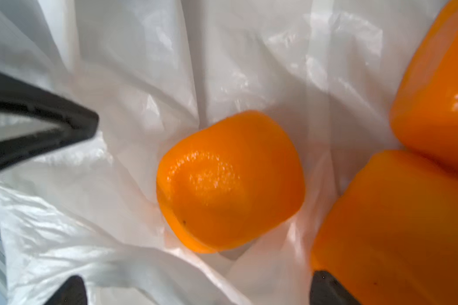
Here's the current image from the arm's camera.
Measured against the claw, the oranges lies right.
To be level with the oranges, the gripper must still advance 4 cm.
